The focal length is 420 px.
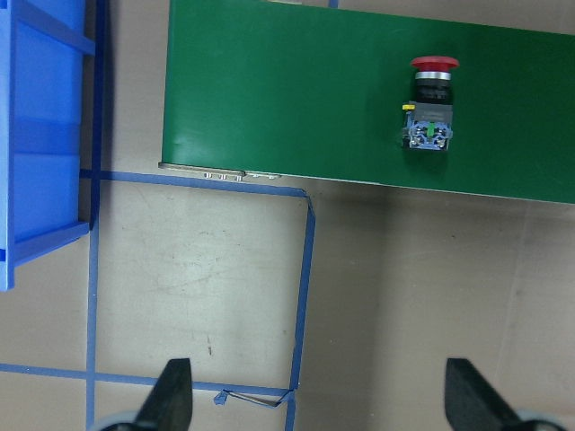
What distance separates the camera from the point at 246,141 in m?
0.382

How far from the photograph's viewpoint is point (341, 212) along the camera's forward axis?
0.464 meters

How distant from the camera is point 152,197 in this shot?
461 mm

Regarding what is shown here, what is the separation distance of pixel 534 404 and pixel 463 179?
1.031 ft

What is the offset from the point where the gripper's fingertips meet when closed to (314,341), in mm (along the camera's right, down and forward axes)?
(17, 88, 326)

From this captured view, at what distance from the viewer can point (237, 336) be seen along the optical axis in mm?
485

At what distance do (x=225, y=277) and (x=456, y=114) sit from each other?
29.5cm

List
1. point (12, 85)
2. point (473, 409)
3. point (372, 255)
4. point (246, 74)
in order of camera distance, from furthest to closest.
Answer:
point (372, 255)
point (246, 74)
point (12, 85)
point (473, 409)

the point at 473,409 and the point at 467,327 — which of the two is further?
the point at 467,327

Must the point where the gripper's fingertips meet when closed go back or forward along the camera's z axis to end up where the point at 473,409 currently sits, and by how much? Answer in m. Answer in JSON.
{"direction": "back", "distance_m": 0.037}

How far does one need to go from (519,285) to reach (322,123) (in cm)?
30.2

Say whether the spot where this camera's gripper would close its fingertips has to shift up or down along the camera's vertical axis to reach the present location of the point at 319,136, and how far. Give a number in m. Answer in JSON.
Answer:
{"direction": "up", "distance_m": 0.131}

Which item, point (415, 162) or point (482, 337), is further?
point (482, 337)

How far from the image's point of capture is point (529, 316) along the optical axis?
48.3cm

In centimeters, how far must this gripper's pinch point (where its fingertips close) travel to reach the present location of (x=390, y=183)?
25.8

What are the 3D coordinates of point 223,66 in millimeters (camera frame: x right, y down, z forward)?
(-59, -135, 372)

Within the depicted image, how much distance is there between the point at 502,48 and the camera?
37.3 centimetres

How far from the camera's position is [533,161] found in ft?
1.269

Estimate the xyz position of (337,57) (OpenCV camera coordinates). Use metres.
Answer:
(0.043, -0.143, 0.373)

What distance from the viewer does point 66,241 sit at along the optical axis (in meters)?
0.418

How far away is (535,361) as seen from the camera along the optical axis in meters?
0.492

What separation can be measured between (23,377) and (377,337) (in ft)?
1.382

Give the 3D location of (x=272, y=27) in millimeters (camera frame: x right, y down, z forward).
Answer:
(-15, -168, 368)

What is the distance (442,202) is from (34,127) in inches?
16.09

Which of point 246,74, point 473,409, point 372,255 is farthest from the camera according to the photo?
point 372,255

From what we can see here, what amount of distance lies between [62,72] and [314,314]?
36.1cm

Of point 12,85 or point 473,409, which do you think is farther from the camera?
point 12,85
